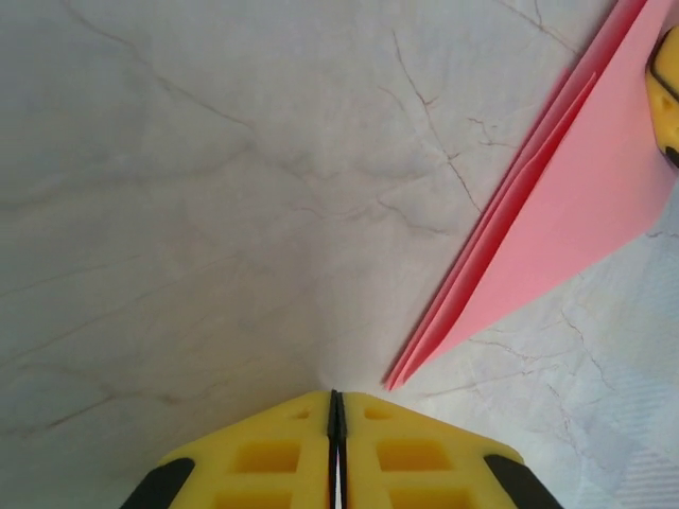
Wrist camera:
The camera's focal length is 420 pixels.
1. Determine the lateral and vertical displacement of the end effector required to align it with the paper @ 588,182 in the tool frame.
Right 8.0 cm; up 3.6 cm.
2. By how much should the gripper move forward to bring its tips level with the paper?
6.0 cm.
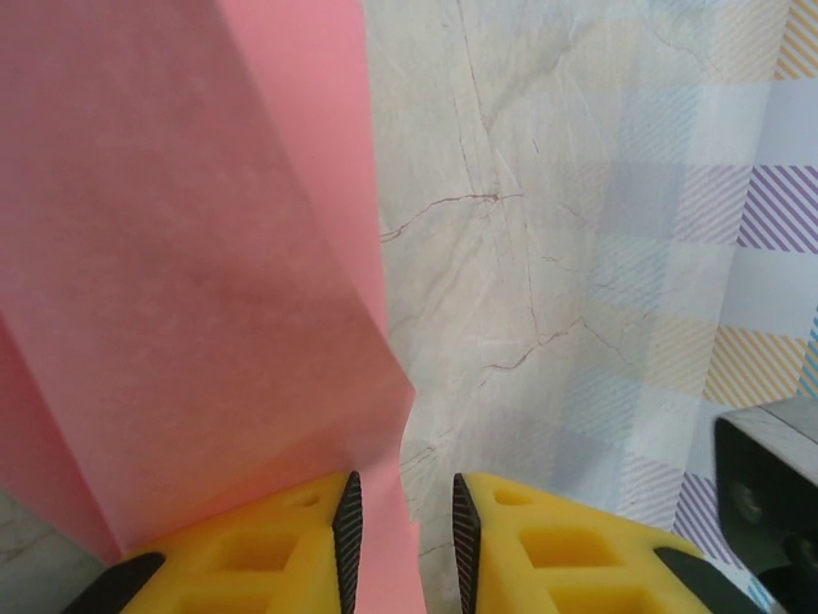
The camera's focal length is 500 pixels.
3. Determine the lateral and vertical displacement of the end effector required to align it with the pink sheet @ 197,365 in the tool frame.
Left 2.9 cm; up 3.5 cm.
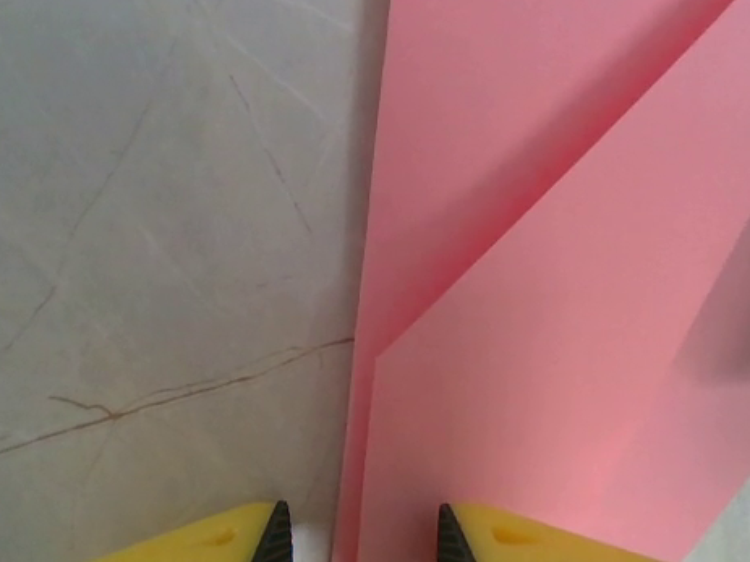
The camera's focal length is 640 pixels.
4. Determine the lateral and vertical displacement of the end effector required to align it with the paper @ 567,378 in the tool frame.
Right 3.5 cm; up 1.2 cm.
